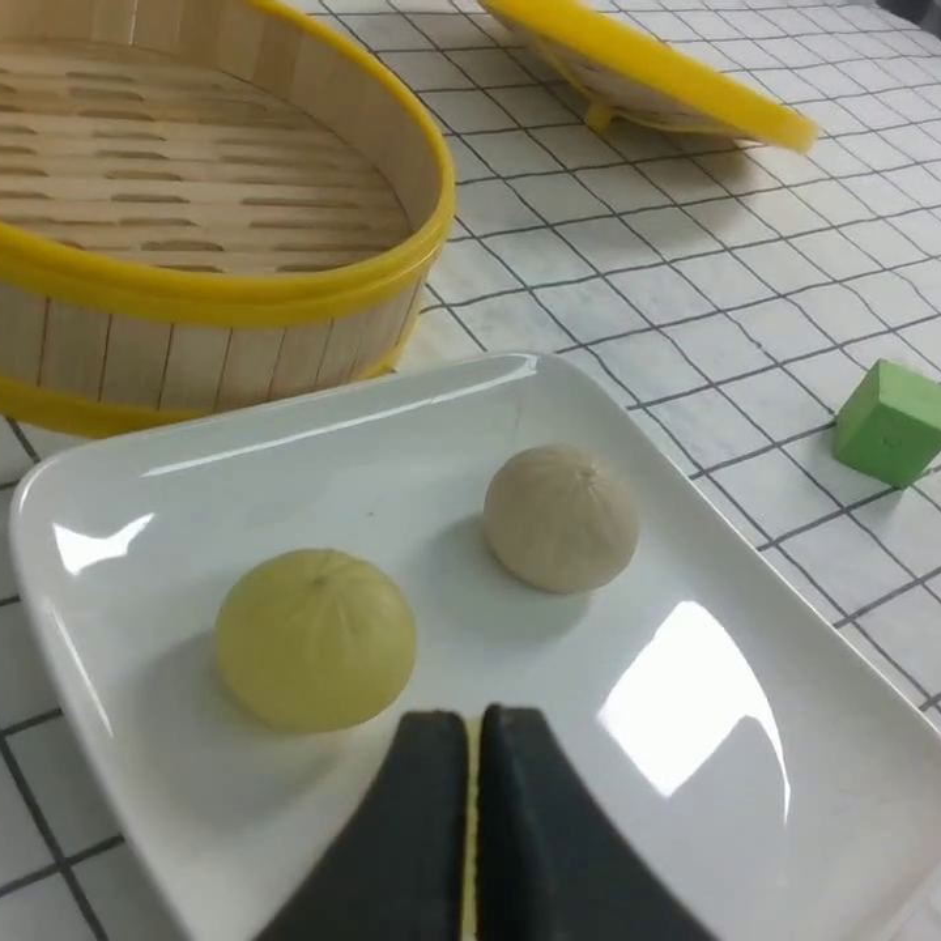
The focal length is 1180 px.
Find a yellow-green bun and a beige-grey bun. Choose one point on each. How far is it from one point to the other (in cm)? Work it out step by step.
Yellow-green bun: pixel (316, 637), depth ~ 30.3 cm
Beige-grey bun: pixel (562, 516), depth ~ 36.9 cm
Difference across the image ~ 7.6 cm
Depth difference = 36.9 - 30.3 = 6.6 cm
Distance = sqrt(difference across the image**2 + depth difference**2) = sqrt(7.6**2 + 6.6**2) = 10.1 cm
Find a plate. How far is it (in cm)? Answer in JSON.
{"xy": [171, 522], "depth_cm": 36.2}
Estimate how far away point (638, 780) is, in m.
0.354
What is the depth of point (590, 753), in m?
0.355
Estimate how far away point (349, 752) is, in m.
0.327
